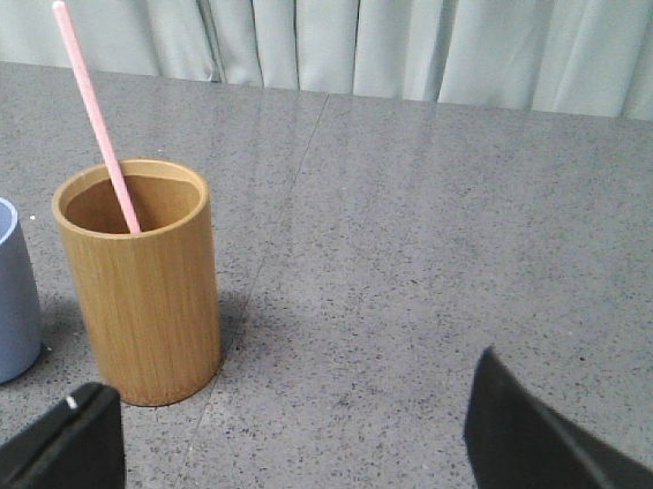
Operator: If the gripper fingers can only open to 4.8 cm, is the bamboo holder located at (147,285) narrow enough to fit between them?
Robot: No
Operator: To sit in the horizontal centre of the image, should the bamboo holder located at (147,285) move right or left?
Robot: Right
